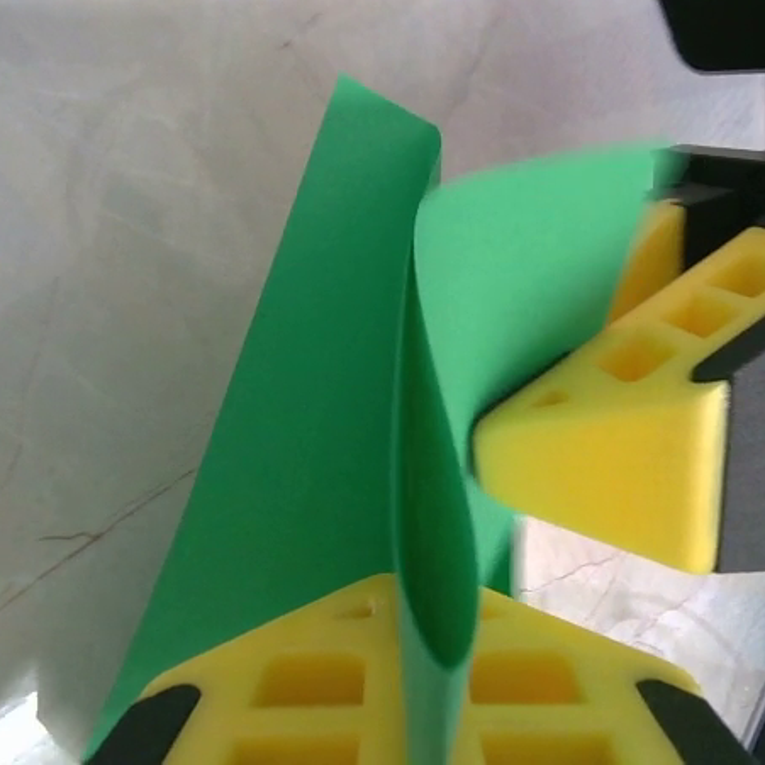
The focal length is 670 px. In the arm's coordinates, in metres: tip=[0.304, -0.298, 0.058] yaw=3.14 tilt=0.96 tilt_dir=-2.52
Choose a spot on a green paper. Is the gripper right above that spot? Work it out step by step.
Green paper: pixel (335, 480)
Spot straight below the gripper: (253, 566)
Offset right in the image ≈ 0.016 m
Offset up in the image ≈ 0.014 m
Image right, in the arm's axes = (cos(yaw), sin(yaw)) = (cos(3.14), sin(3.14)) = (-1.000, 0.002)
Image up, in the arm's axes = (-sin(yaw), cos(yaw)) = (-0.002, -1.000)
Move = offset right · image right + offset up · image up = 0.016 · (-1.000, 0.002) + 0.014 · (-0.002, -1.000) = (-0.016, -0.014) m
Goal = tip + move = (0.304, -0.298) + (-0.016, -0.014) = (0.288, -0.312) m
Distance to move = √((-0.016)² + (-0.014)²) = 0.021 m
Lined up (within 0.02 m)? 0.021 ≥ 0.02, so no
